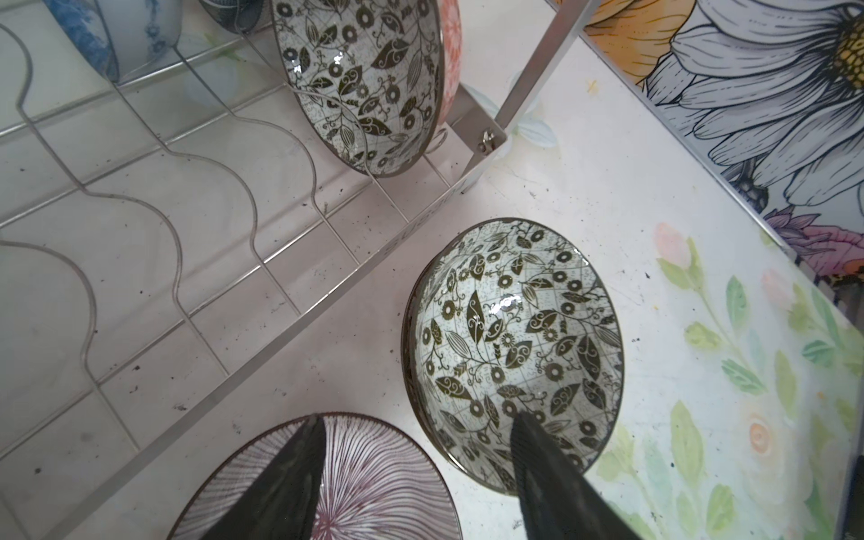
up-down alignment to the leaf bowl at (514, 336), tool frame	0.040 m down
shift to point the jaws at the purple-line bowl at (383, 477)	0.018 m left, 0.068 m down
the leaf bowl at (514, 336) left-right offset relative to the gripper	0.062 m right
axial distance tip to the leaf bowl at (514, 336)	0.091 m
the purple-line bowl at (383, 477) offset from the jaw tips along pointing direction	0.027 m
